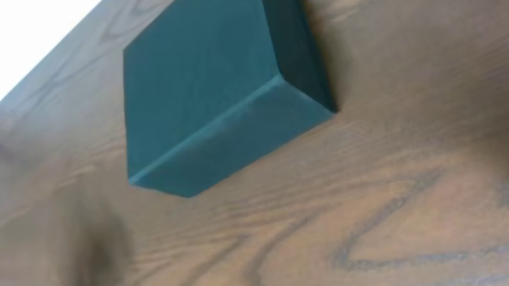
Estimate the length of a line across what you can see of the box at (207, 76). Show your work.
Real span ≈ 18.7 cm
Opposite edges: (167, 7), (255, 158)
Span in the image = √((255 - 167)² + (158 - 7)²) = 175 px
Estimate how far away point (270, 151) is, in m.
0.400
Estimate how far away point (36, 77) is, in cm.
86.4
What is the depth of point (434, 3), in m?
0.335
